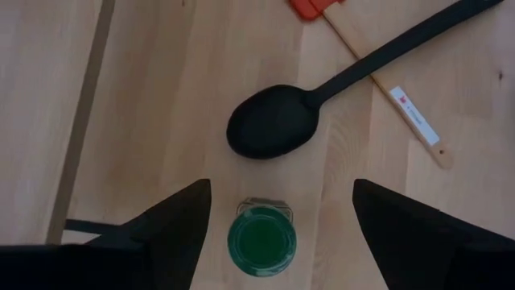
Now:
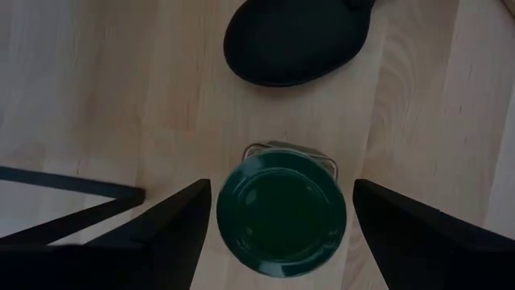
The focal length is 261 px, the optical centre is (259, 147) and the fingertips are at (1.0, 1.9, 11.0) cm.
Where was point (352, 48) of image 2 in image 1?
[308, 135]
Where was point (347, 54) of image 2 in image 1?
[305, 138]
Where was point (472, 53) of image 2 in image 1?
[382, 138]
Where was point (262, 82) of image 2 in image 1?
[251, 156]
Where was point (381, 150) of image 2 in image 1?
[331, 200]
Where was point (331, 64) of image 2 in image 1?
[295, 144]
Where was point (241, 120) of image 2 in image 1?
[234, 181]
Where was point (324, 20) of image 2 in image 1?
[290, 117]
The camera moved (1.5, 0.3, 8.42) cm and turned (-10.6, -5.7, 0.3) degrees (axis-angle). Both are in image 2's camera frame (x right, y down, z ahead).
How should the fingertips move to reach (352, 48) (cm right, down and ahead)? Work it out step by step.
In image 1: (308, 135)
Lens distortion: small
With the camera's turn undone = (308, 135) rotated by (10.6, 5.7, -0.3) degrees = (337, 84)
Disparity in y = 84 - 48 = 36 px
Pixels from centre = 84 - 147 = -63 px
Depth = (focal length * move down - pixels from centre * move ahead) / disparity = (261 * 0.3 - (-63) * 8.42) / 36 = (78.3 - (-530.46)) / 36 = 608.76 / 36 = 16.9 cm
Right of the camera = (x - centre x) * depth / focal length = (352 - 259) * 16.9 / 261 = 6.0 cm
Down from the camera = (y - centre y) * depth / focal length = (48 - 147) * 16.9 / 261 = -6.4 cm
From the fingertips = (right, down, depth) - fingertips = (6.0, -6.4, 16.9) - (1.0, 1.9, 11.0) = (5.0, -8.3, 5.9) cm
If I closed now, would that point be between the fingertips? no
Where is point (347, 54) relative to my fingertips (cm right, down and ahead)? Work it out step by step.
In image 1: (305, 138)
Lens distortion: small
With the camera's turn undone = (305, 138) rotated by (10.6, 5.7, -0.3) degrees = (334, 88)
Disparity in y = 88 - 54 = 34 px
Pixels from centre = 88 - 147 = -59 px
Depth = (focal length * move down - pixels from centre * move ahead) / disparity = (261 * 0.3 - (-59) * 8.42) / 34 = (78.3 - (-496.78)) / 34 = 575.08 / 34 = 16.9 cm
Right of the camera = (x - centre x) * depth / focal length = (347 - 259) * 16.9 / 261 = 5.7 cm
Down from the camera = (y - centre y) * depth / focal length = (54 - 147) * 16.9 / 261 = -6.0 cm
From the fingertips = (right, down, depth) - fingertips = (5.7, -6.0, 16.9) - (1.0, 1.9, 11.0) = (4.7, -7.9, 5.9) cm
If I closed now, would that point be between the fingertips? no
